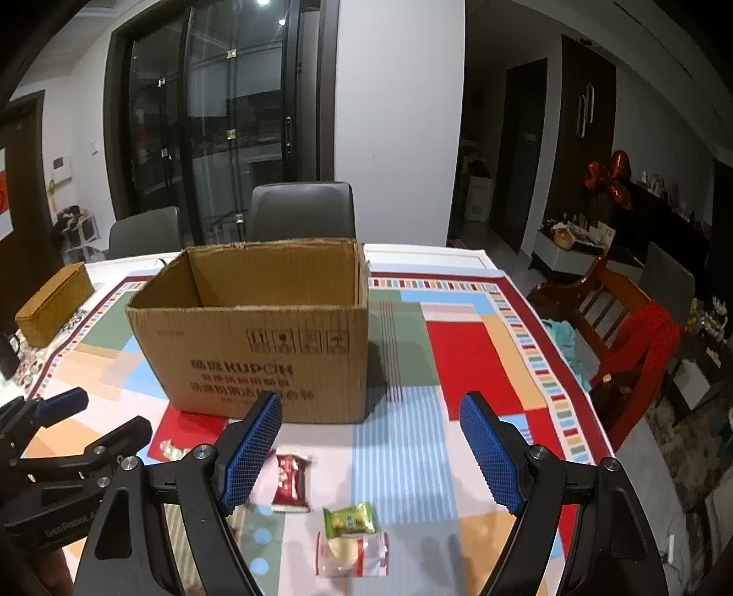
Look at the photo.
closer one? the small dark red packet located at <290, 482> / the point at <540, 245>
small dark red packet located at <290, 482>
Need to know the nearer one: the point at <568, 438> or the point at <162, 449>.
point at <162, 449>
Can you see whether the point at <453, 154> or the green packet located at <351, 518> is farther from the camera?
point at <453, 154>
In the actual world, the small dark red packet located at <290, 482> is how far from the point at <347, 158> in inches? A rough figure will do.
51
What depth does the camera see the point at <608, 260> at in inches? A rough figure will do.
70
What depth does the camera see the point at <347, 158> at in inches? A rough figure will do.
46
